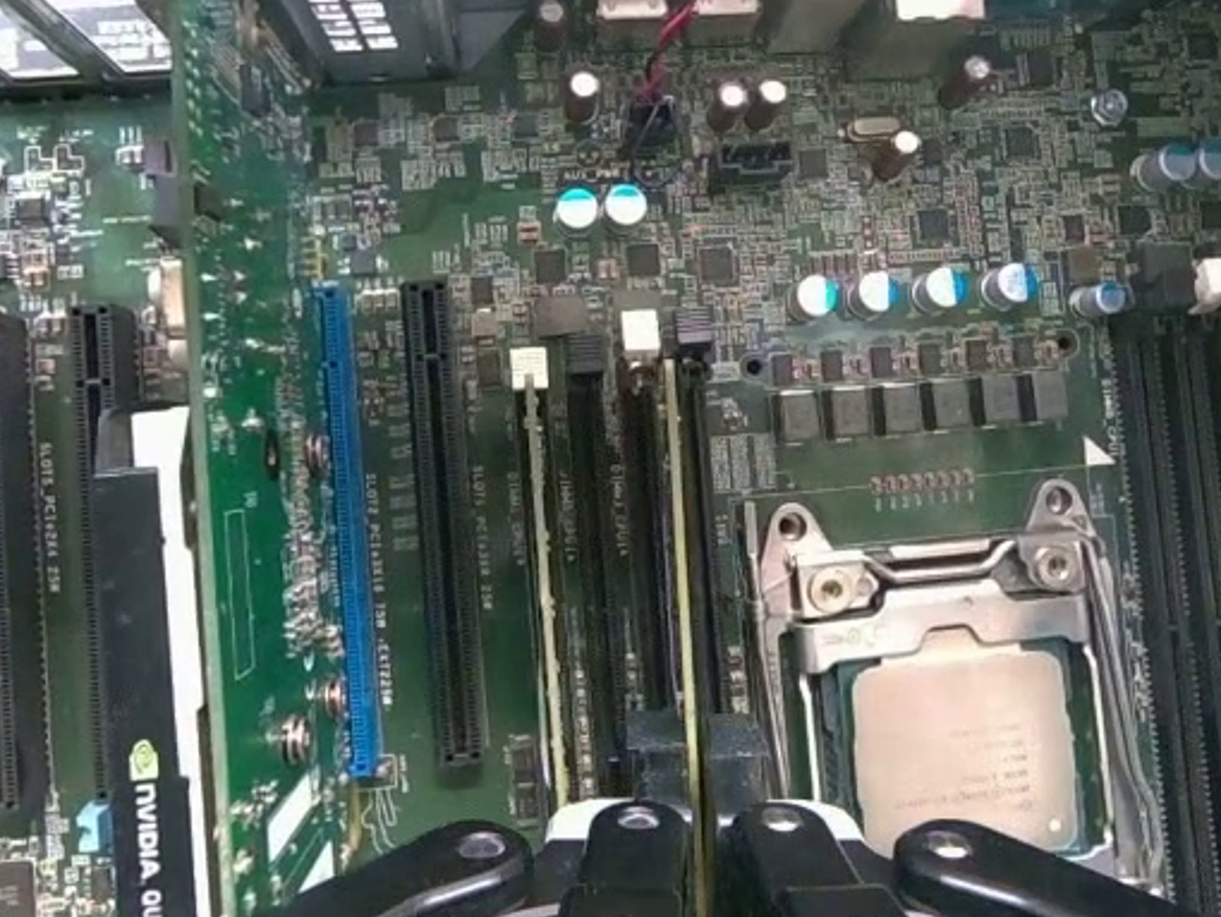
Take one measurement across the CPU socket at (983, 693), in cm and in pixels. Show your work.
Physical span: about 7.4 cm
Edges: (769, 713), (1129, 681)
Span in pixels = sqrt((1129 - 769)^2 + (713 - 681)^2) = 361 px
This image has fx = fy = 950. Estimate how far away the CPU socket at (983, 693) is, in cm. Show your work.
Depth = focal length * physical span / span in pixels = 950 * 7.4 / 361 = 19.5 cm
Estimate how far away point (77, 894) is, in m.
0.175
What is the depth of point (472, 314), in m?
0.186
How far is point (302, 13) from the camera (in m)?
0.159
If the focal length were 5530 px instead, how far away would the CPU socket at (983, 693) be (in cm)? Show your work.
Depth = focal length * physical span / span in pixels = 5530 * 7.4 / 361 = 113.4 cm
